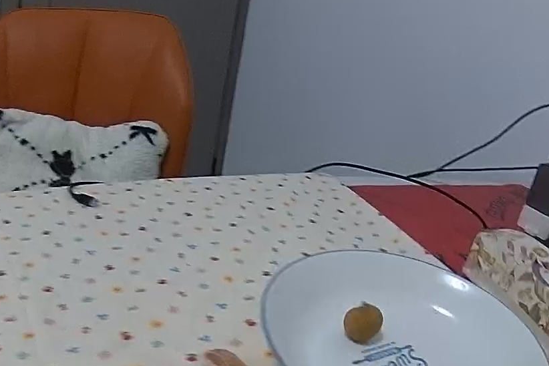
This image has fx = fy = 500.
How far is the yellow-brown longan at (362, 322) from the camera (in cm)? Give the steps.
Actual span ≈ 2.9 cm
Edges: (347, 338), (377, 308)
Apparent span = √((377 − 347)² + (338 − 308)²) = 42 px
Depth = focal length × actual span ÷ apparent span = 500 × 2.9 ÷ 42 = 34.5 cm
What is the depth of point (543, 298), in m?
0.368
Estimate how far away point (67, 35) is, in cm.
82.3
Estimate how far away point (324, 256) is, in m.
0.374
